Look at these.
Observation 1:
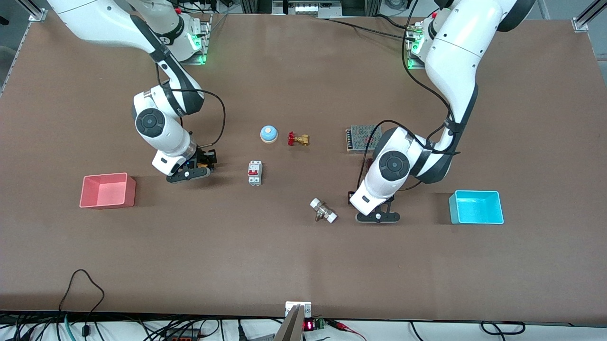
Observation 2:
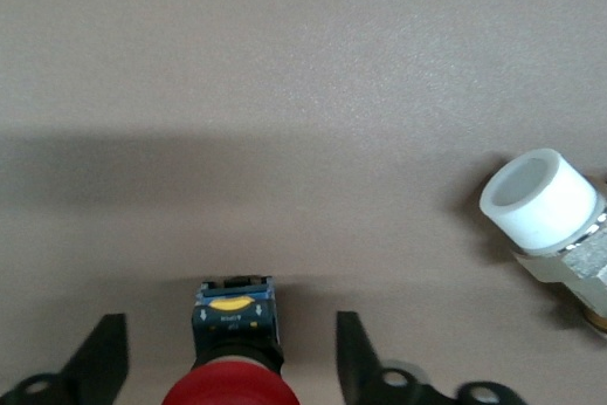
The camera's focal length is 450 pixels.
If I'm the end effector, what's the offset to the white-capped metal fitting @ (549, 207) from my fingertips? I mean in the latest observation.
10.7 centimeters to the right; 4.7 centimeters up; 1.0 centimeters back

